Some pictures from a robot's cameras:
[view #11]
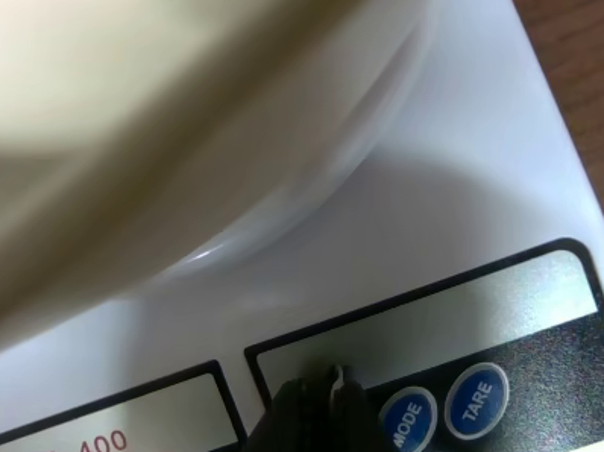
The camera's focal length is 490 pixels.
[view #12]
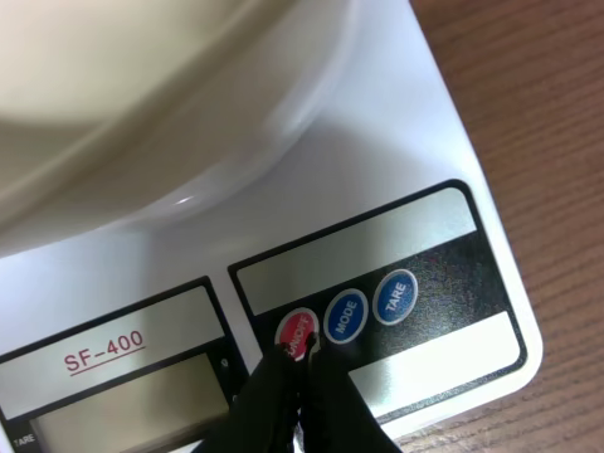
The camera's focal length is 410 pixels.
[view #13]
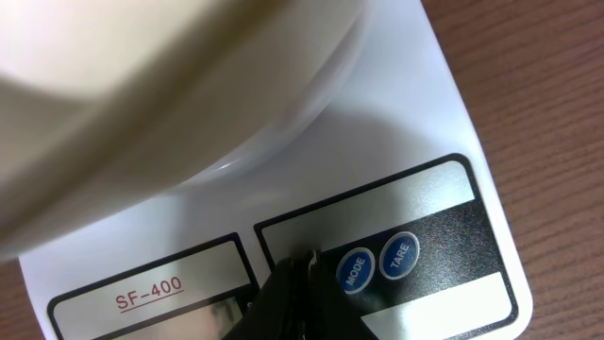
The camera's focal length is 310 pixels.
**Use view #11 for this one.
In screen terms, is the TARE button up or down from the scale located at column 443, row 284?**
Down

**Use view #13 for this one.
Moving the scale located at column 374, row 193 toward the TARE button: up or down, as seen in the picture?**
Down

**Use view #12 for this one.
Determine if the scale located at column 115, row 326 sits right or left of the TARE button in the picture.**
Left

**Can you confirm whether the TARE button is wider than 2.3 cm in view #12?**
No

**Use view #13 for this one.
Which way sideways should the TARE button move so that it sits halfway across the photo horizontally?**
Left

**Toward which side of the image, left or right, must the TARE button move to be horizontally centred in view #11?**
Left

